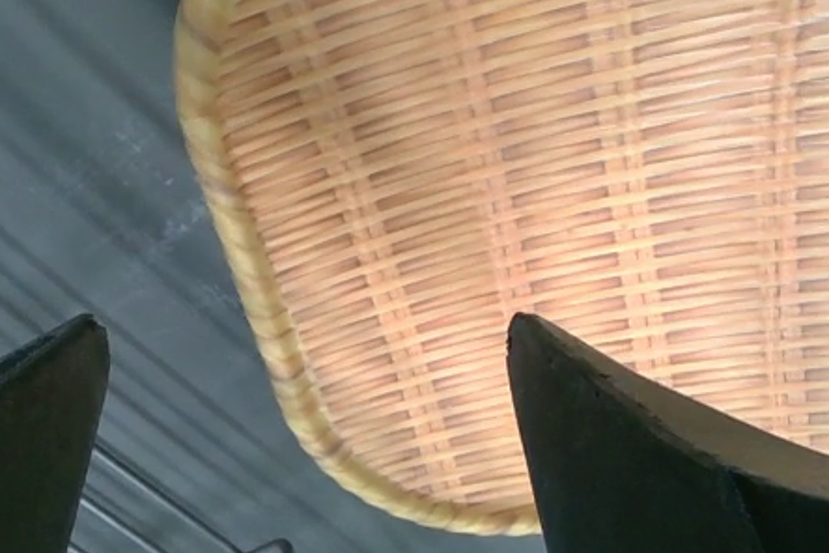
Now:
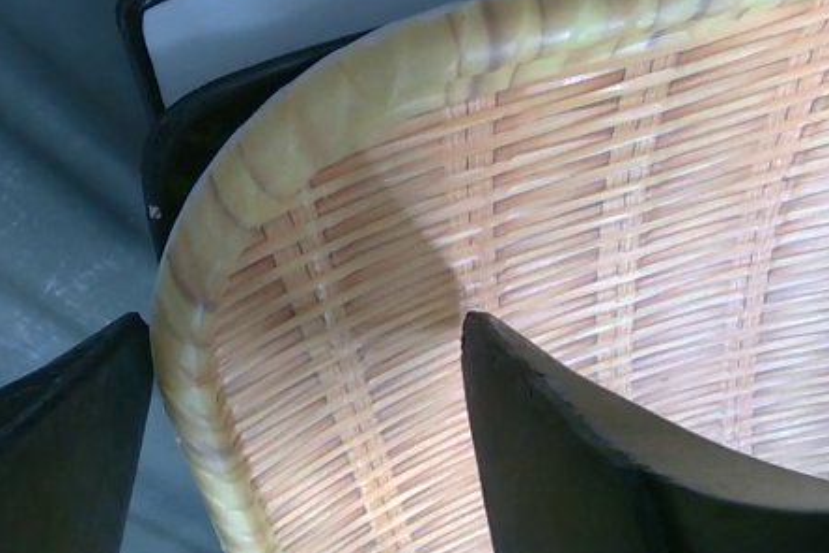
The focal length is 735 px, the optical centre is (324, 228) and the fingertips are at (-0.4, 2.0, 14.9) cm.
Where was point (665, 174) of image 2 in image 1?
out of view
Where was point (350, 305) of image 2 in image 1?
[342, 79]
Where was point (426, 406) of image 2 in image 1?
[426, 205]
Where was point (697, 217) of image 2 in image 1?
[696, 36]
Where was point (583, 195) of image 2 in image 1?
out of view
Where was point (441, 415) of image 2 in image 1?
[443, 221]
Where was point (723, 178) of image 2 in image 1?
out of view
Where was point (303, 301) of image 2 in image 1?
[298, 66]
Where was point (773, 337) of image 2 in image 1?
[815, 194]
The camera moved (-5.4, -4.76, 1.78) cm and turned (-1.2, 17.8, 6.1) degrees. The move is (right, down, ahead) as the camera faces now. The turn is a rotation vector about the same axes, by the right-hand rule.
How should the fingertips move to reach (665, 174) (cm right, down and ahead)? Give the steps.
Same point in image 1: out of view, so can't triangulate
Depth ≈ 14.1 cm
Right of the camera = (x - centre x) · depth / focal length = (665 - 324) · 14.1 / 735 = 6.5 cm
Down from the camera = (y - centre y) · depth / focal length = (174 - 228) · 14.1 / 735 = -1.0 cm
Offset = (right, down, depth) - fingertips = (6.5, -1.0, 14.1) - (-0.4, 2.0, 14.9) = (6.9, -3.0, -0.8) cm
Between the fingers? no
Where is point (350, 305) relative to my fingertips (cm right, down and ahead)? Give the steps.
Same point in image 1: (342, 79)
Lens distortion: small
Without the rotation = (342, 79) rotated by (1.2, -17.8, -6.1) degrees = (90, 67)
Parallax in x = 90 - 350 = -260 px
Pixels from centre = 90 - 324 = -234 px
Depth = (focal length · move right - pixels from centre · move ahead) / parallax = (735 · (-5.4) - (-234) · 1.78) / (-260) = (-3969 - (-416.52)) / (-260) = -3552.48 / (-260) = 13.7 cm
Right of the camera = (x - centre x) · depth / focal length = (350 - 324) · 13.7 / 735 = 0.5 cm
Down from the camera = (y - centre y) · depth / focal length = (305 - 228) · 13.7 / 735 = 1.4 cm
Offset = (right, down, depth) - fingertips = (0.5, 1.4, 13.7) - (-0.4, 2.0, 14.9) = (0.9, -0.6, -1.2) cm
Between the fingers? maybe
